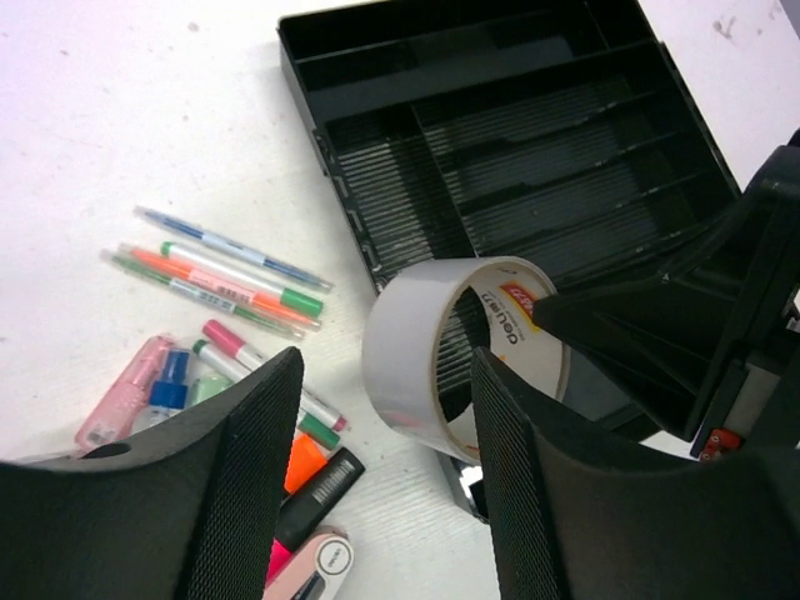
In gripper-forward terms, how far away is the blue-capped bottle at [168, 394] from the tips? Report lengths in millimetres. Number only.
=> 86
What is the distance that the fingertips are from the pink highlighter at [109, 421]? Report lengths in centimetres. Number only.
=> 25.6
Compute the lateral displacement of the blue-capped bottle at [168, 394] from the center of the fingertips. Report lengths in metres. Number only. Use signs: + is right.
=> -0.147
